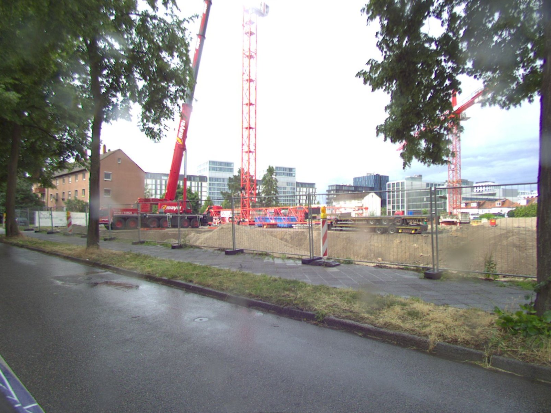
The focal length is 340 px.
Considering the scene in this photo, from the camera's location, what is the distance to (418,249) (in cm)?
3062

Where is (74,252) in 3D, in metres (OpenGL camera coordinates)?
(-7.48, -1.67, -12.77)

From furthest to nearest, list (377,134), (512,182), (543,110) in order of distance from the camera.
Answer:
(512,182) > (377,134) > (543,110)

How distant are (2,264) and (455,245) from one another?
29781mm

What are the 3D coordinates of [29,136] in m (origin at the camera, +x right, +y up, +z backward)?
(-18.38, 5.09, -25.67)

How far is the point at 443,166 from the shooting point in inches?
250

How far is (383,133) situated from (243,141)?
61.6 metres

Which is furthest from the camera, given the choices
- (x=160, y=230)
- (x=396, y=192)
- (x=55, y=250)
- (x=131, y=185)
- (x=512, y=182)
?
(x=131, y=185)

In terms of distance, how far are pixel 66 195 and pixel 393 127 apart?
229 feet

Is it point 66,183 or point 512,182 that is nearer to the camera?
point 512,182

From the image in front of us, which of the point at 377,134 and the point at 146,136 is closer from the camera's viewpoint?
the point at 377,134

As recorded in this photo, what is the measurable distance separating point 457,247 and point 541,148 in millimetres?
27921

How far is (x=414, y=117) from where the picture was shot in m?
5.81

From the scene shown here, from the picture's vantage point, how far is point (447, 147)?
6.27 metres

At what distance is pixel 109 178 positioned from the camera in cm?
6135

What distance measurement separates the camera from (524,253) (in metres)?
24.4

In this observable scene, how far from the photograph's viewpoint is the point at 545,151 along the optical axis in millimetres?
3880

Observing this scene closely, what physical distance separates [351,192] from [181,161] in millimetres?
42395

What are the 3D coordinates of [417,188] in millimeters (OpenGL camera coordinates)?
(3262, 400, -7905)

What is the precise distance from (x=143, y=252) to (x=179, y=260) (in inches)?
121

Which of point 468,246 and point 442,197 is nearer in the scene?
point 442,197

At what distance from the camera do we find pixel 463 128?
6008 millimetres

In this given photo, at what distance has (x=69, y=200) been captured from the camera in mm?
61924
